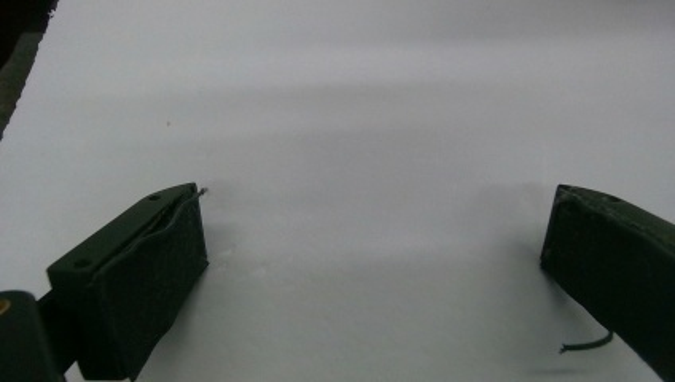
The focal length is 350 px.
Determine whether the point at [378, 179] is positioned farther from the camera than the point at [331, 24].
Answer: nope
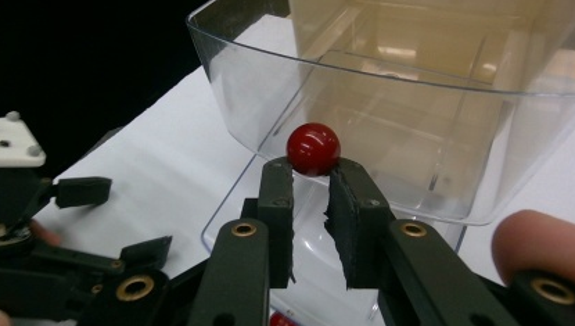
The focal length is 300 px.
Determine whether the point at [320, 218] is positioned farther from the camera than the point at [154, 251].
Answer: yep
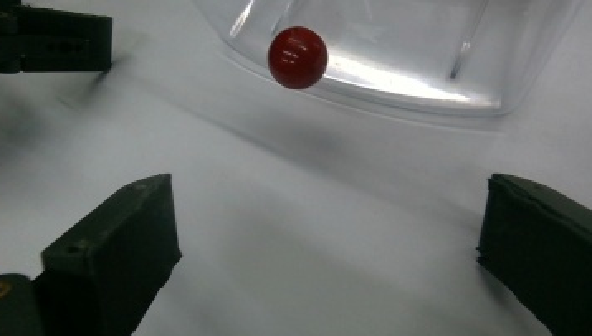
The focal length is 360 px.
Determine whether the point at [291, 245] is positioned farther from the camera than the point at [237, 48].
Answer: nope
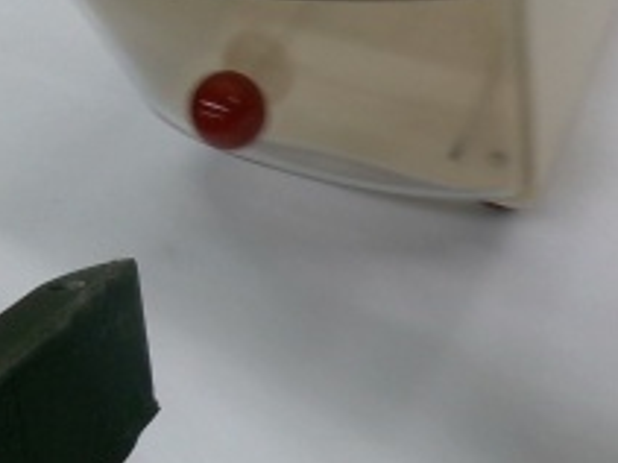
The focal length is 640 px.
Determine whether the point at [525, 162] is positioned farther from the camera than the point at [367, 209].
Answer: nope
